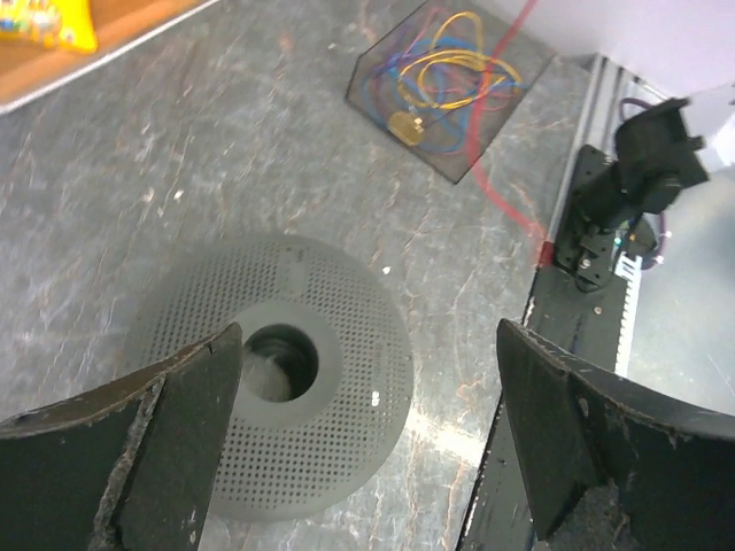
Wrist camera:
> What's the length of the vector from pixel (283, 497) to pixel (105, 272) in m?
It's about 0.230 m.
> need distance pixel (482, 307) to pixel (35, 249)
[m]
Around 0.397 m.
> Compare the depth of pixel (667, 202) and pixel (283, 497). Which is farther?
pixel (667, 202)
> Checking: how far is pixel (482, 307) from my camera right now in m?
0.458 m from the camera.
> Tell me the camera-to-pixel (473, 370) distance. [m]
Close to 0.429 m.
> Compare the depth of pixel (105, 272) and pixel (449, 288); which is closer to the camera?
Pixel (105, 272) sits closer.
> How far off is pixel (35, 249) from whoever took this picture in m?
Estimated at 0.353 m.
